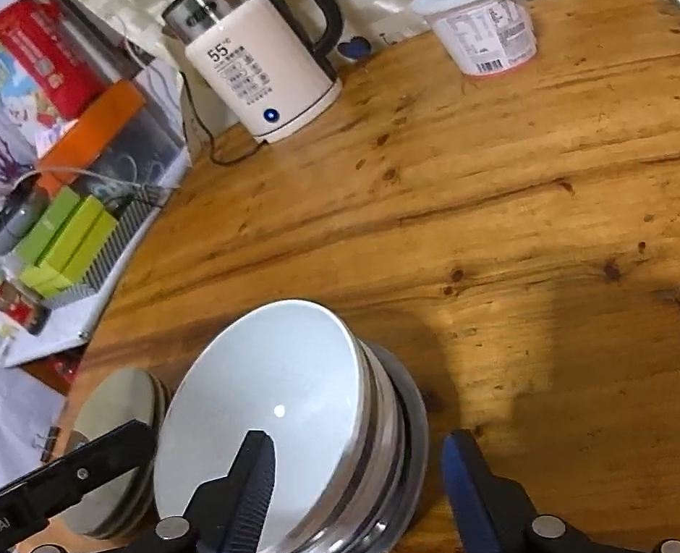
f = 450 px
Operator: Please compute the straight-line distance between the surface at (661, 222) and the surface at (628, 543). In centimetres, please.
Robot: 16.4cm
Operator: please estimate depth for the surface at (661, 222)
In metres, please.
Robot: 0.193m
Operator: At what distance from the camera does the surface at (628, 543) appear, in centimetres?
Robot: 11.8cm
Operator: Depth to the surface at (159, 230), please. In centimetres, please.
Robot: 62.5cm
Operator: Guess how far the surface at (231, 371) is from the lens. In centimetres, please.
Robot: 20.2cm
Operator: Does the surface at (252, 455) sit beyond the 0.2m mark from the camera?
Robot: no
